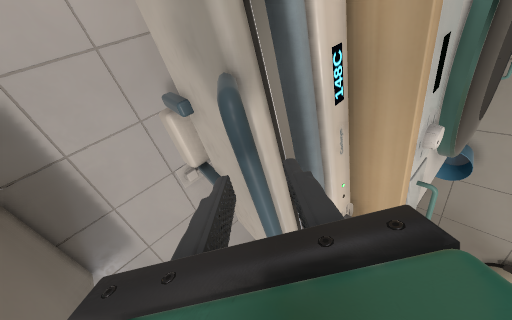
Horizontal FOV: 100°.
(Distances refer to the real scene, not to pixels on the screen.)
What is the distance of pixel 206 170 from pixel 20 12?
19.47 inches

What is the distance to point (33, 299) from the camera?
0.403 metres

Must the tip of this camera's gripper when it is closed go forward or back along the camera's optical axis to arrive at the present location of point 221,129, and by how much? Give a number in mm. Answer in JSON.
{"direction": "forward", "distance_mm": 142}

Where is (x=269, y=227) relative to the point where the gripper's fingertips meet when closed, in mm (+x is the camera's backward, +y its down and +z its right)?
(-43, 54, 12)

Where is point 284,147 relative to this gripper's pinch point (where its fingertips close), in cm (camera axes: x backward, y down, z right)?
(-9.5, -3.4, 3.5)

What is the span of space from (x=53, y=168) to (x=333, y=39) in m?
0.685

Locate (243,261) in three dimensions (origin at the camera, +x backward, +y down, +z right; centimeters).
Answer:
(-6.6, 3.1, -0.4)

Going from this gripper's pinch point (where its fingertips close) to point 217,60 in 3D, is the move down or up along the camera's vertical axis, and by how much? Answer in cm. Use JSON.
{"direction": "up", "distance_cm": 11.9}

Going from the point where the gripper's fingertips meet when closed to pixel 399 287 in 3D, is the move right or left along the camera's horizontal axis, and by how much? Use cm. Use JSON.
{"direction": "right", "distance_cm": 2.8}

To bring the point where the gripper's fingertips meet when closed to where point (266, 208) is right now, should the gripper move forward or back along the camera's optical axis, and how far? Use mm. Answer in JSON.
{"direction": "forward", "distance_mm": 27}

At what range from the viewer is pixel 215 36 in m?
0.198

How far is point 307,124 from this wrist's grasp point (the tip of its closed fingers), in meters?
0.160

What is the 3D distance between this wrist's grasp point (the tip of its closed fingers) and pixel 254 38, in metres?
0.140

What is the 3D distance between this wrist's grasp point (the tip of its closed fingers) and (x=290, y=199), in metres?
0.165

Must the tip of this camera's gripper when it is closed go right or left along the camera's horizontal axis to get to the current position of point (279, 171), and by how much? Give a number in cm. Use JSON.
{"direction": "right", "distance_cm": 3.0}

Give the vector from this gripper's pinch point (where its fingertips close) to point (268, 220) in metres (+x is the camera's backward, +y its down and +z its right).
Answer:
(-0.036, 0.045, 0.011)

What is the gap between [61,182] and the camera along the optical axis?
1.824 feet

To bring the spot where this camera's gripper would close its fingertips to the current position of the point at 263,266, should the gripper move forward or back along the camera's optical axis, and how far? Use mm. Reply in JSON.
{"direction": "back", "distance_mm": 123}

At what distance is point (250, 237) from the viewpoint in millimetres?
1126

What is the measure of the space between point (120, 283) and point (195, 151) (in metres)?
0.490
